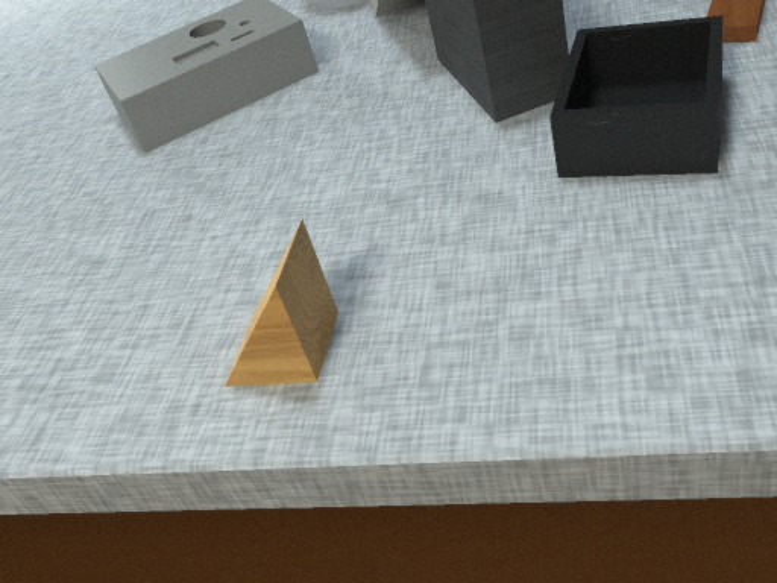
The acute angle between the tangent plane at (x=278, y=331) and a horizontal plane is 90 degrees.
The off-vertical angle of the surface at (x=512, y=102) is 0 degrees.
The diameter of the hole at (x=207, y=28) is 3 cm.
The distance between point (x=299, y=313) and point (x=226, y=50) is 28 cm.
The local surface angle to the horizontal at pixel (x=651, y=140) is 90 degrees.
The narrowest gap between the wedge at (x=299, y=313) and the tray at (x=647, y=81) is 13 cm.
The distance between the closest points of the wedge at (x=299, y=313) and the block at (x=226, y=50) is 22 cm.
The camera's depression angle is 39 degrees.
